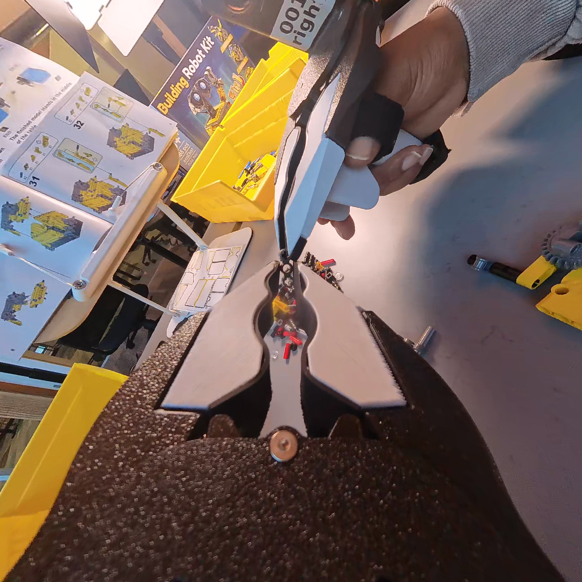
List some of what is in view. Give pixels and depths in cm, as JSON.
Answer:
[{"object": "grey table", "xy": [472, 315], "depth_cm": 16.0}]

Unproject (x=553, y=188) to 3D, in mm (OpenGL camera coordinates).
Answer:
(174, 68, -162)

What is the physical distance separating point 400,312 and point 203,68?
26.43 inches

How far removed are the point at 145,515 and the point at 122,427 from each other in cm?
2.3

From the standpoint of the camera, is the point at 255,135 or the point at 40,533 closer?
the point at 40,533

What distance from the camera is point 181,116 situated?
1.760 ft

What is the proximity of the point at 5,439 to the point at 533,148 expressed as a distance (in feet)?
24.911

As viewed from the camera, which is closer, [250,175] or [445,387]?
[445,387]

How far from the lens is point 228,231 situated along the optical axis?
512 mm

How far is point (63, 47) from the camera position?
45.1cm

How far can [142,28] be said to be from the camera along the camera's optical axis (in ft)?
1.637

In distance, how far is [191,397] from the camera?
6.5 centimetres

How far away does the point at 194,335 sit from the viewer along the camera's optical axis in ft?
0.280

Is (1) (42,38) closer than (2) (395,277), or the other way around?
(2) (395,277)

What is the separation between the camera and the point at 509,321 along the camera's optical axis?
0.480 feet

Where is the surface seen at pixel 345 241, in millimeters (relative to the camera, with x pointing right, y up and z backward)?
(60, 55, -269)

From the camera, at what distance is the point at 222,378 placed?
7.1 cm

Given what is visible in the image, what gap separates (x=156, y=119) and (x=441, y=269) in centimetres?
42.9
